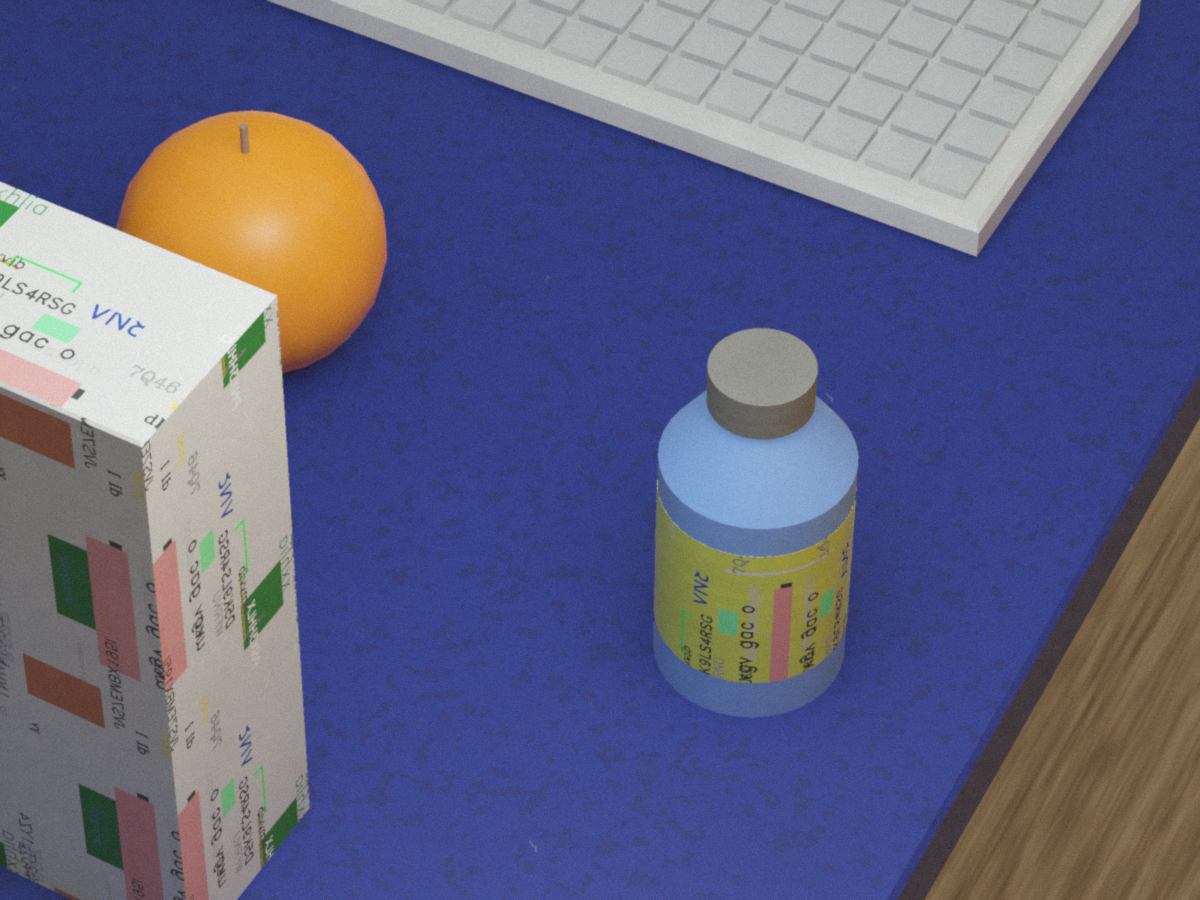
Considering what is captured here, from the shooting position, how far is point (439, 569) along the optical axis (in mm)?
1271

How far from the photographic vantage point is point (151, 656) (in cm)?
108.4

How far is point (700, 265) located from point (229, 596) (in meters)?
0.30

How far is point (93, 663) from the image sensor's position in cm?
110.0

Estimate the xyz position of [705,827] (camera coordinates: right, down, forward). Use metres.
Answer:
(0.030, 0.106, 1.204)

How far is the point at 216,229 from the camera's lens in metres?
1.27

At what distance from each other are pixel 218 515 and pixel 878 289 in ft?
1.11

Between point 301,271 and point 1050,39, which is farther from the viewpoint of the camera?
point 1050,39

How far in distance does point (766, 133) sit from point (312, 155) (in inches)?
6.69

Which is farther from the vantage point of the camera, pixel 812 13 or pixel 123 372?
pixel 812 13

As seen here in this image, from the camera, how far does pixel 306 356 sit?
129.9 cm

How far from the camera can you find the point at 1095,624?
211.7 centimetres

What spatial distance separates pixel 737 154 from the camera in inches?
54.59

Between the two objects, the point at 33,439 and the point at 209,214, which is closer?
the point at 33,439

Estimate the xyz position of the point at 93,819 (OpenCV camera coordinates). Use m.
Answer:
(-0.135, 0.099, 1.150)

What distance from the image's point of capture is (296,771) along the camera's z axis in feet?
3.90

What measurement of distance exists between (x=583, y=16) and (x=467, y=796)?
1.054ft

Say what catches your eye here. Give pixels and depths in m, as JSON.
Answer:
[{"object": "bottle", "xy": [754, 532], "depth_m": 1.177}]
